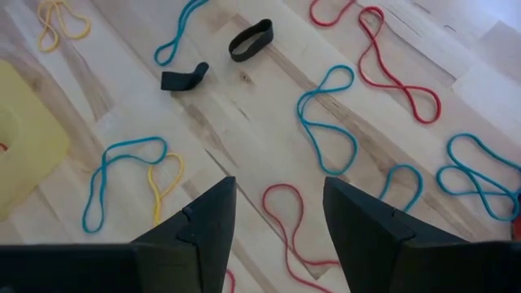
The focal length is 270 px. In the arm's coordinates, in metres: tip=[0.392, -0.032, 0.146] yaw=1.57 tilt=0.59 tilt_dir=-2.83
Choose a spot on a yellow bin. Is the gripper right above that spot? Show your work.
Yellow bin: at (24, 141)
Spot straight below the gripper: (302, 197)
Error right in the image: about -0.267 m
Error up in the image: about 0.052 m
Image right, in the arm's axes = (cos(yaw), sin(yaw)) = (cos(1.57), sin(1.57)) = (0.001, 1.000)
Image up, in the arm's axes = (-sin(yaw), cos(yaw)) = (-1.000, 0.001)
Move = error right * image right + error up * image up = -0.267 * (0.001, 1.000) + 0.052 * (-1.000, 0.001) = (-0.052, -0.267) m
New position = tip + move = (0.392, -0.032) + (-0.052, -0.267) = (0.340, -0.299) m
Length of the move = sqrt((-0.052)^2 + (-0.267)^2) = 0.272 m
Lined up (within 0.02 m)? 0.272 >= 0.02, so no
